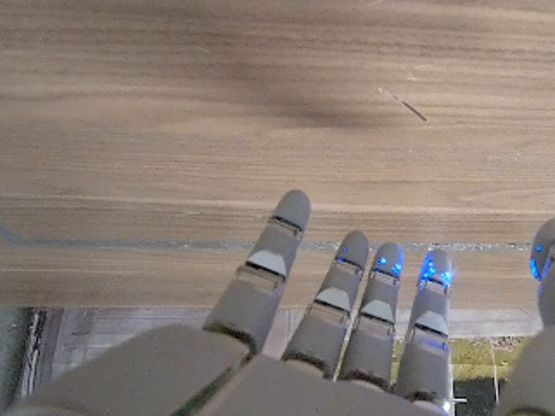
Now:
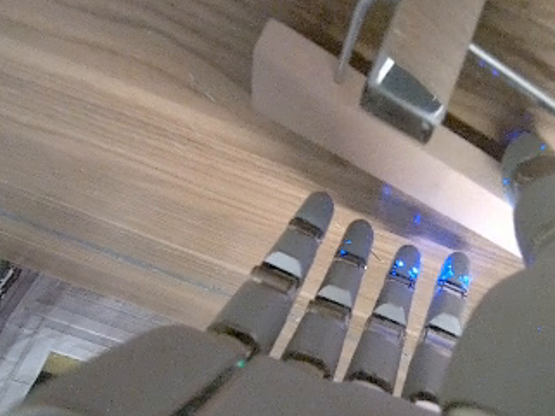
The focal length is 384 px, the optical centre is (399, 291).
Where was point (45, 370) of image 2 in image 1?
hidden
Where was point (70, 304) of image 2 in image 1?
[104, 327]
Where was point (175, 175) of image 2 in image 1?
[193, 94]
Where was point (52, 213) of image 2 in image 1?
[67, 216]
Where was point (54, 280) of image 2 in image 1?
[80, 310]
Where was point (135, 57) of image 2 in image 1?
out of view
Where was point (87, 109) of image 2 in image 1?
[90, 40]
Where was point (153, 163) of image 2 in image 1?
[167, 88]
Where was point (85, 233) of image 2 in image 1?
[104, 229]
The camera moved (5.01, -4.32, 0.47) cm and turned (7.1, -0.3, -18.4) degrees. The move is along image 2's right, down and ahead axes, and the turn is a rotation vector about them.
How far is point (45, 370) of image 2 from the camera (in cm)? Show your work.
In image 1: hidden, so can't triangulate
Depth ≈ 57.9 cm
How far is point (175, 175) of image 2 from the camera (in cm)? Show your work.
In image 1: (193, 94)
Lens distortion: small, but non-square pixels can throw off triangulation
Depth ≈ 22.3 cm
